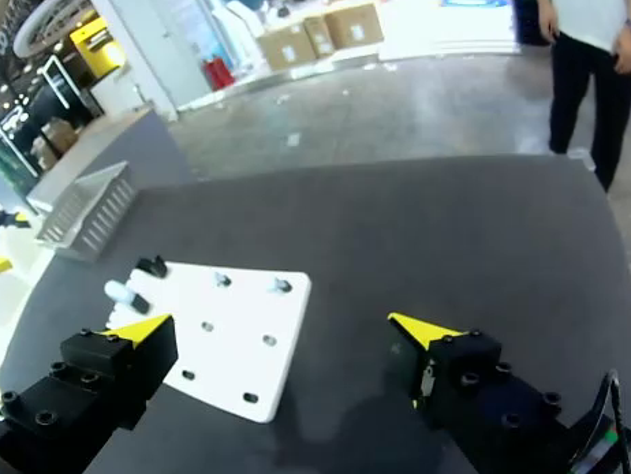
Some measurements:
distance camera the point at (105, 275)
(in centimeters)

42.9 cm.

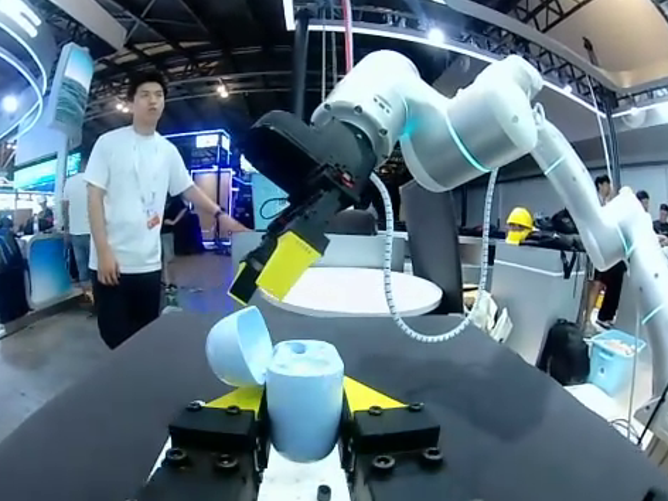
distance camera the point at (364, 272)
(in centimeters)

129.3 cm.

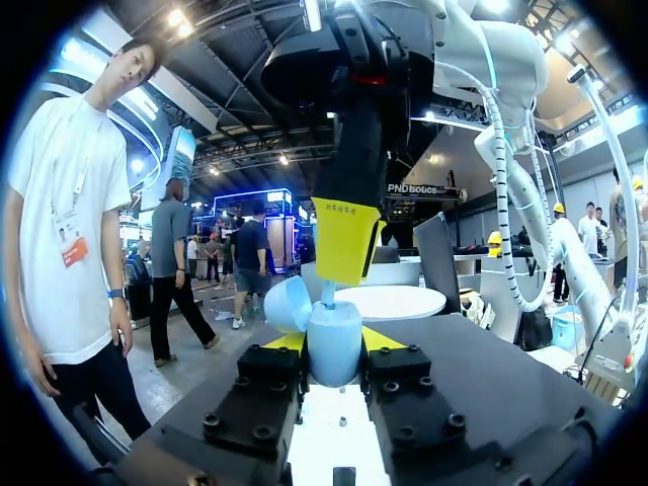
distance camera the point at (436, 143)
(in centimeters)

503.7 cm.

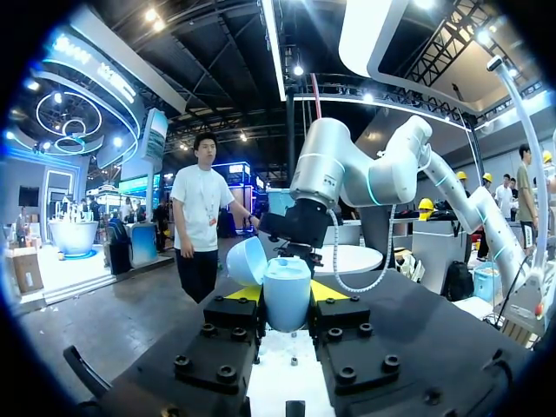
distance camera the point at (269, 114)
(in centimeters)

513.6 cm.

